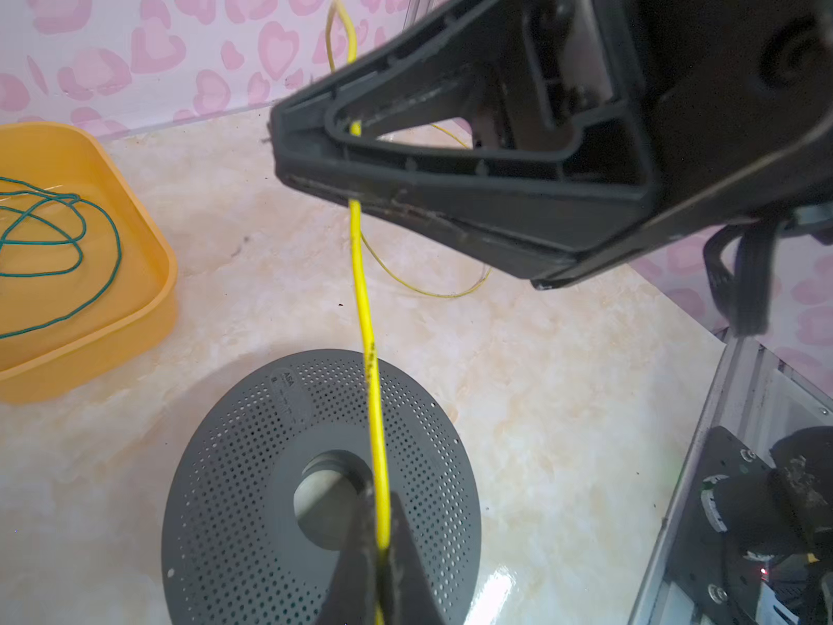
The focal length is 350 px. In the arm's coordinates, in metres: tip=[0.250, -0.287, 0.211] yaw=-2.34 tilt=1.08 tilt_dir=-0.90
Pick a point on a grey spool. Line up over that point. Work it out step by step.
Grey spool: pixel (245, 569)
Going straight down, the gripper lands at: (317, 546)
Gap right in the image ≈ -0.040 m
Gap up in the image ≈ -0.011 m
Image right, in the arm's axes = (cos(yaw), sin(yaw)) = (cos(-2.34), sin(-2.34)) = (-0.696, -0.718)
Image up, in the arm's axes = (-sin(yaw), cos(yaw)) = (0.718, -0.696)
Move = gap right * image right + gap up * image up = -0.040 * (-0.696, -0.718) + (-0.011) * (0.718, -0.696) = (0.020, 0.036) m
Target = tip + move = (0.250, -0.287) + (0.020, 0.036) = (0.270, -0.251) m
Distance to move = sqrt(0.020^2 + 0.036^2) = 0.041 m
Lined up already (within 0.02 m)? 0.041 >= 0.02, so no
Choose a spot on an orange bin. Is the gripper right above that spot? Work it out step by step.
Orange bin: pixel (26, 367)
Going straight down, the gripper lands at: (317, 546)
Gap right in the image ≈ -0.194 m
Gap up in the image ≈ 0.091 m
Image right, in the arm's axes = (cos(yaw), sin(yaw)) = (cos(-2.34), sin(-2.34)) = (-0.696, -0.718)
Image up, in the arm's axes = (-sin(yaw), cos(yaw)) = (0.718, -0.696)
Move = gap right * image right + gap up * image up = -0.194 * (-0.696, -0.718) + 0.091 * (0.718, -0.696) = (0.200, 0.076) m
Target = tip + move = (0.250, -0.287) + (0.200, 0.076) = (0.450, -0.211) m
Distance to move = sqrt(0.200^2 + 0.076^2) = 0.214 m
Lined up (within 0.02 m)? 0.214 >= 0.02, so no
